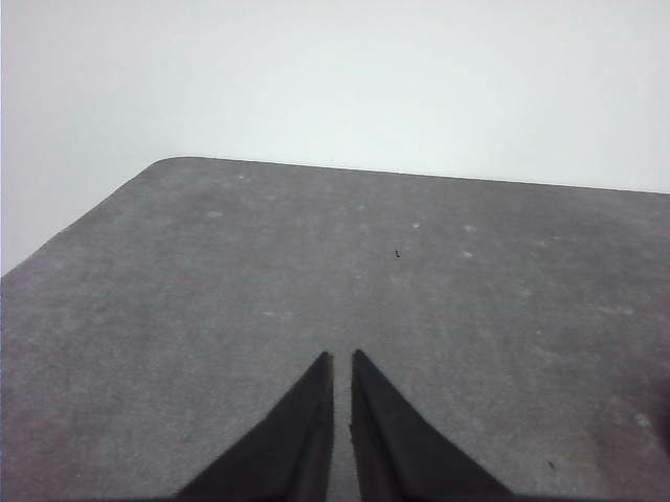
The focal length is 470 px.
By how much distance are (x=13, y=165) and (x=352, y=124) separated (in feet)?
1.703

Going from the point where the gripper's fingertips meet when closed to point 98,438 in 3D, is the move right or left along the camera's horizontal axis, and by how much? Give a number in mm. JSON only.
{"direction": "left", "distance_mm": 138}

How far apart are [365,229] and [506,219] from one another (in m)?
0.192

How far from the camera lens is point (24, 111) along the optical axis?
69.2 cm

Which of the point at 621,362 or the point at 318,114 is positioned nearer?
the point at 621,362

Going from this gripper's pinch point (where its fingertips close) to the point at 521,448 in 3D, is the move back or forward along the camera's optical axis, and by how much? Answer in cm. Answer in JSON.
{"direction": "forward", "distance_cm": 16.1}

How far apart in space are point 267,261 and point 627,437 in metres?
0.320

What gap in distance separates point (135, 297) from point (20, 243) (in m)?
0.528

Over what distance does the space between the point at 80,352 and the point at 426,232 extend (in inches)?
14.56

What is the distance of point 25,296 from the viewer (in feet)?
1.269

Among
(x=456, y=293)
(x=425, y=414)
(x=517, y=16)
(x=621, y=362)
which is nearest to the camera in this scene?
(x=425, y=414)

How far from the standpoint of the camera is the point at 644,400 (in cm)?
32.9

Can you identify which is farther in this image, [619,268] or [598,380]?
[619,268]

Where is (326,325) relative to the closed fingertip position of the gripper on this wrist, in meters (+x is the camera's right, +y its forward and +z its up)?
(-0.014, 0.255, -0.030)

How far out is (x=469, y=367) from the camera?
34.6 centimetres

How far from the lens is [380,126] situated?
0.716m

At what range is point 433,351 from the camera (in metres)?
0.360

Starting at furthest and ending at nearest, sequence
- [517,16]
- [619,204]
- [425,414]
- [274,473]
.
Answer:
[619,204]
[517,16]
[425,414]
[274,473]

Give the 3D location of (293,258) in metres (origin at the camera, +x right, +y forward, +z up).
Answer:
(-0.049, 0.473, -0.007)

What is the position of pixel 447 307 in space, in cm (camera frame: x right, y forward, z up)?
(9.1, 41.5, -5.0)

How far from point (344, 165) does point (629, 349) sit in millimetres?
479

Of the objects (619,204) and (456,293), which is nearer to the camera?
(456,293)

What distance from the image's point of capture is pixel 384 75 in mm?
682

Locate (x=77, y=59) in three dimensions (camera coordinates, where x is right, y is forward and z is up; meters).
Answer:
(-0.369, 0.665, 0.269)

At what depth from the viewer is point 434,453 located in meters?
0.076

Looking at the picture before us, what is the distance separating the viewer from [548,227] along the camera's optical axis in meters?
0.593

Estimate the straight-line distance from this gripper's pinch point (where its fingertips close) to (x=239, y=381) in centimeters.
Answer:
21.4
